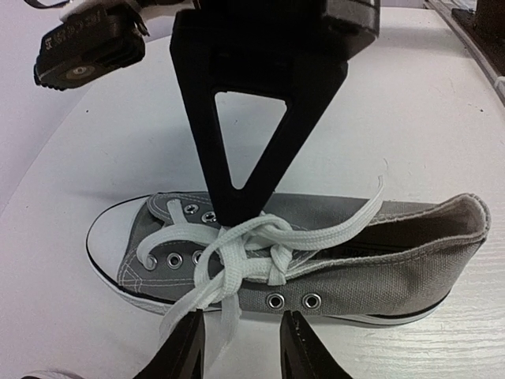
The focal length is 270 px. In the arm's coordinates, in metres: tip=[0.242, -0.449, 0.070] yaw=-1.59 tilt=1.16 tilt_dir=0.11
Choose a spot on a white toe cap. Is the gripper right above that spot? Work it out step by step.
White toe cap: at (109, 232)
Where the gripper would land: (276, 338)
Offset right in the picture ≈ -0.105 m
Offset up in the picture ≈ 0.063 m
Picture right, in the arm's axes = (cos(yaw), sin(yaw)) = (cos(-1.59), sin(-1.59)) = (-0.019, -1.000)
Picture up, in the arm's axes = (-sin(yaw), cos(yaw)) = (1.000, -0.019)
Move = offset right × picture right + offset up × picture up = -0.105 × (-0.019, -1.000) + 0.063 × (1.000, -0.019) = (0.065, 0.104) m
Goal = tip + move = (0.242, -0.449) + (0.065, 0.104) = (0.307, -0.345) m
Length of the move = √(0.065² + 0.104²) = 0.123 m
Lined up (within 0.02 m)? 0.123 ≥ 0.02, so no
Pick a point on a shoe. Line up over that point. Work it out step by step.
Shoe: at (381, 268)
Where the gripper would land: (276, 338)
Offset right in the picture ≈ 0.058 m
Offset up in the picture ≈ 0.017 m
Picture right, in the arm's axes = (cos(yaw), sin(yaw)) = (cos(-1.59), sin(-1.59)) = (-0.019, -1.000)
Picture up, in the arm's axes = (-sin(yaw), cos(yaw)) = (1.000, -0.019)
Move = offset right × picture right + offset up × picture up = 0.058 × (-0.019, -1.000) + 0.017 × (1.000, -0.019) = (0.016, -0.058) m
Goal = tip + move = (0.242, -0.449) + (0.016, -0.058) = (0.258, -0.507) m
Length of the move = √(0.016² + (-0.058)²) = 0.060 m
Lined up to begin with (within 0.02 m)? 0.060 ≥ 0.02, so no
